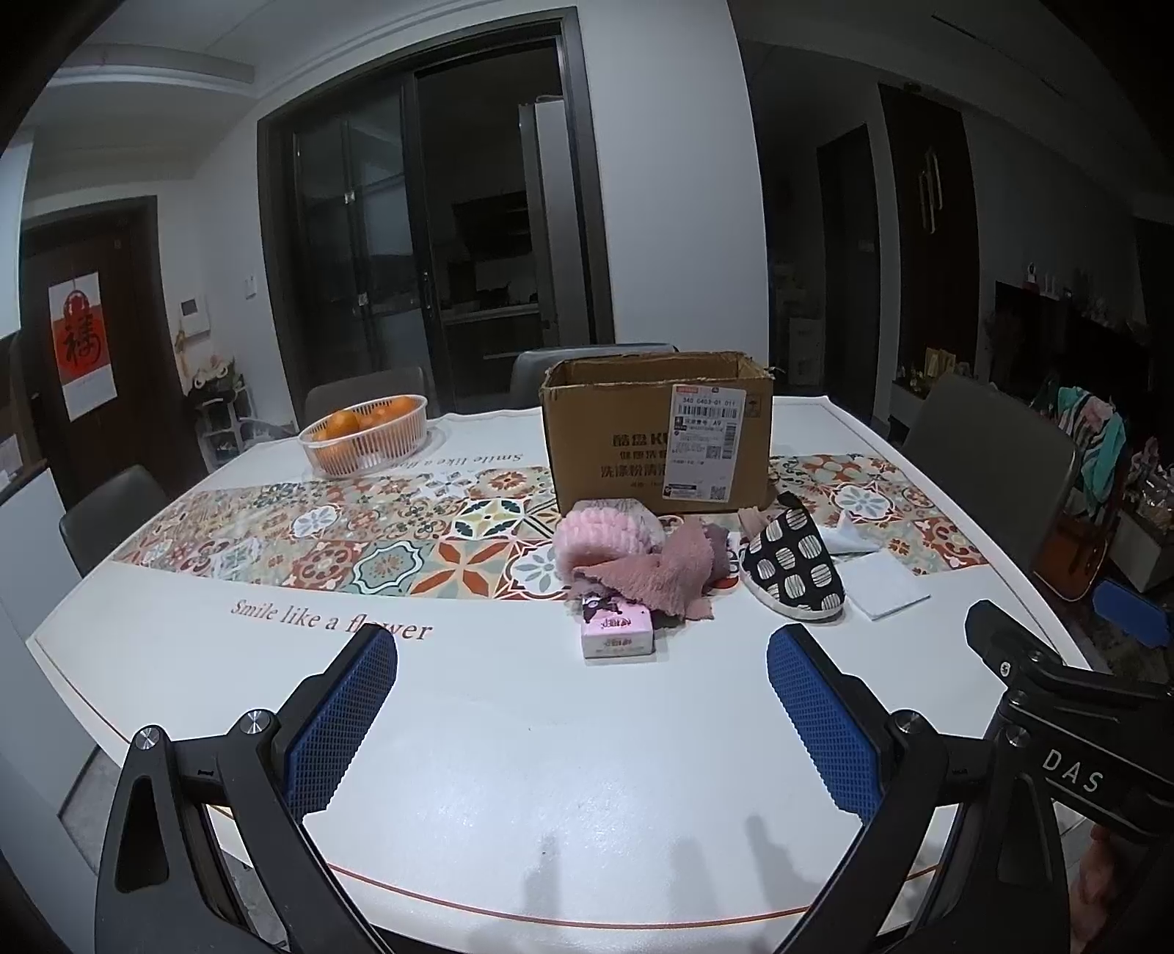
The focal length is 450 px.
- By the rule that equal-sized things look smaller with distance, which of two equal-sized objects at these positions would seem largest, the patterned runner at (458, 534) or the small pink tissue pack at (617, 627)?
- the small pink tissue pack
- Suppose the small pink tissue pack at (617, 627) were placed in the patterned runner at (458, 534)'s spot. Would it appear larger in the camera image than it does now?
- no
